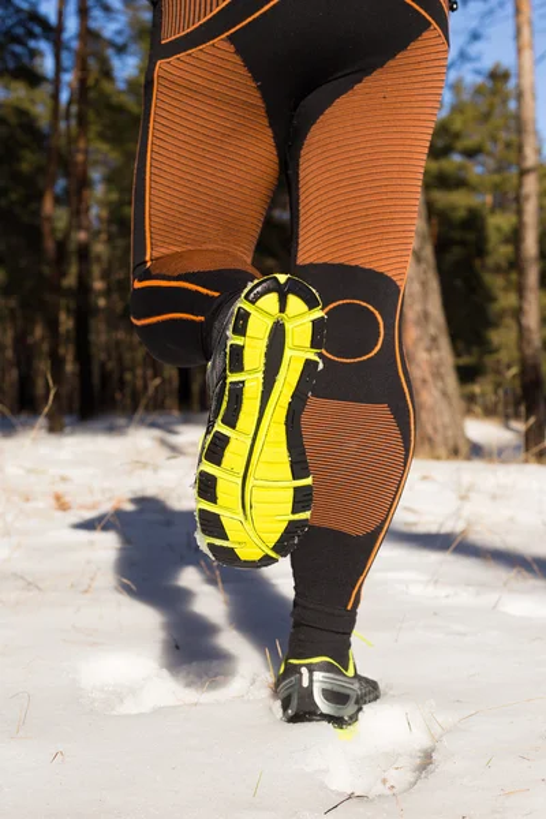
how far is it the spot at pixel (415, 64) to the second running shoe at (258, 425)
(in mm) Approximately 424 mm
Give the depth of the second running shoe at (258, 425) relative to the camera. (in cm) Approximately 113.2 cm
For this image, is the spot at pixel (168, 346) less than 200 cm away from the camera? Yep
